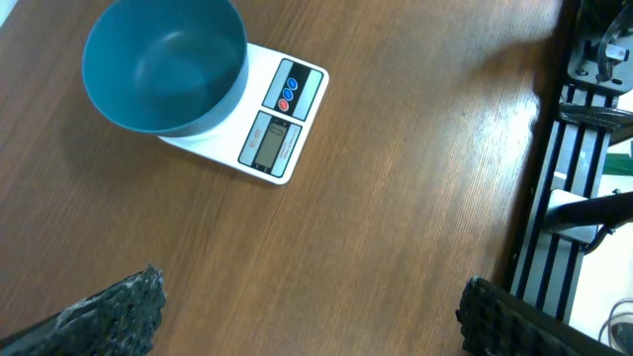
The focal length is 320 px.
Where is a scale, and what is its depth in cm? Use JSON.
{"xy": [255, 142], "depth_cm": 37.4}
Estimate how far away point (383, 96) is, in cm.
39.8
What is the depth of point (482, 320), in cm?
8.8
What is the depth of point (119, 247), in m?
0.380
